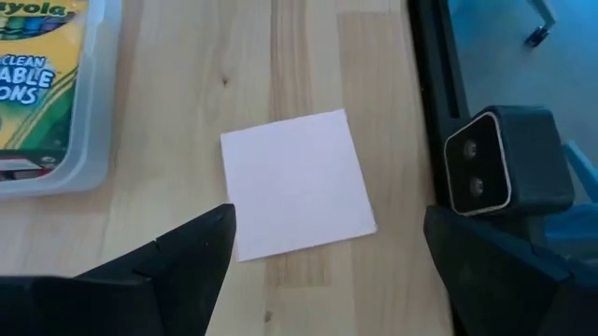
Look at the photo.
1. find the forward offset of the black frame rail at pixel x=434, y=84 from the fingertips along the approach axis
10.4 centimeters
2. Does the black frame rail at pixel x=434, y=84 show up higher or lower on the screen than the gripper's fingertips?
Higher
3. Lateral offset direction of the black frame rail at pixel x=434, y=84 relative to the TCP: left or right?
Right
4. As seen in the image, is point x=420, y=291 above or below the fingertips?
Below
